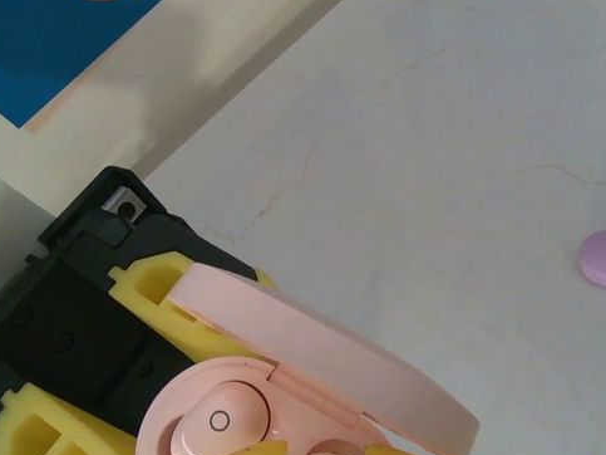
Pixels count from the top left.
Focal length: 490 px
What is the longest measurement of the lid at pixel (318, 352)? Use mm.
approx. 57 mm
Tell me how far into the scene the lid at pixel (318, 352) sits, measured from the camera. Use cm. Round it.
approx. 8 cm
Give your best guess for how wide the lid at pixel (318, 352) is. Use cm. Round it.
approx. 1 cm
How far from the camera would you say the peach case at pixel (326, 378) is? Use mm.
approx. 79 mm
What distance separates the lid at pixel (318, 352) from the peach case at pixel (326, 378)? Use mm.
approx. 4 mm
